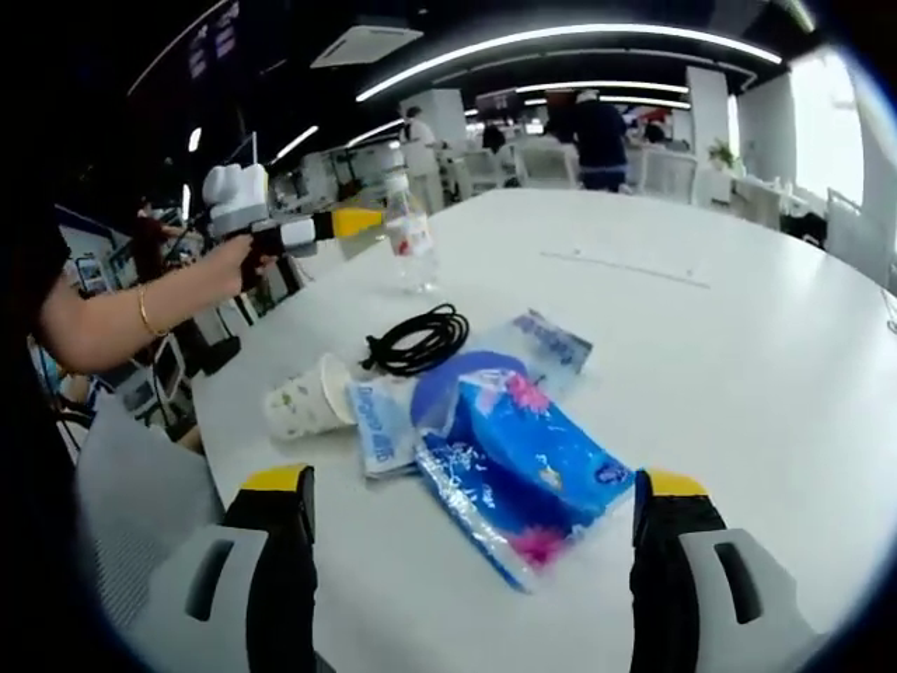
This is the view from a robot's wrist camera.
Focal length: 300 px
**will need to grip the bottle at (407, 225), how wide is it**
0.058 metres.

